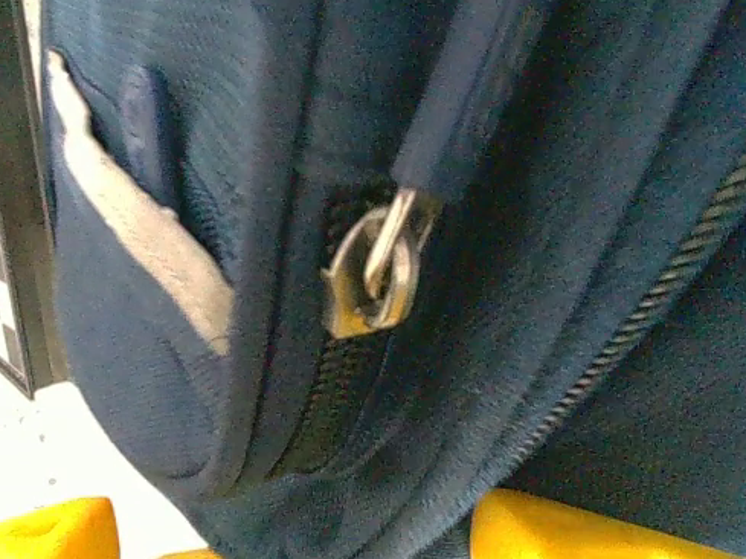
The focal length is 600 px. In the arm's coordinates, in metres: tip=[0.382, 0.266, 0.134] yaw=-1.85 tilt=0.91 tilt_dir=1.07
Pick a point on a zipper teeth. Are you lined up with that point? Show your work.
Zipper teeth: pixel (638, 323)
Spot straight below the gripper: (300, 520)
Gap right in the picture: about 0.042 m
Gap up in the picture: about 0.041 m
Picture right, in the arm's axes = (cos(yaw), sin(yaw)) = (cos(-1.85), sin(-1.85)) = (-0.276, -0.961)
Picture up, in the arm's axes = (-sin(yaw), cos(yaw)) = (0.961, -0.276)
Move = gap right * picture right + gap up * picture up = 0.042 * (-0.276, -0.961) + 0.041 * (0.961, -0.276) = (0.028, -0.052) m
New position = tip + move = (0.382, 0.266) + (0.028, -0.052) = (0.410, 0.214) m
Distance to move = sqrt(0.028^2 + (-0.052)^2) = 0.059 m
Lined up (within 0.02 m)? 0.059 >= 0.02, so no
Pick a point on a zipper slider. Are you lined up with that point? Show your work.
Zipper slider: pixel (356, 280)
Spot straight below the gripper: (300, 520)
Gap right in the picture: about 0.018 m
Gap up in the picture: about 0.043 m
Picture right, in the arm's axes = (cos(yaw), sin(yaw)) = (cos(-1.85), sin(-1.85)) = (-0.276, -0.961)
Picture up, in the arm's axes = (-sin(yaw), cos(yaw)) = (0.961, -0.276)
Move = gap right * picture right + gap up * picture up = 0.018 * (-0.276, -0.961) + 0.043 * (0.961, -0.276) = (0.036, -0.029) m
New position = tip + move = (0.382, 0.266) + (0.036, -0.029) = (0.418, 0.237) m
Distance to move = sqrt(0.036^2 + (-0.029)^2) = 0.046 m
Lined up (within 0.02 m)? 0.046 >= 0.02, so no
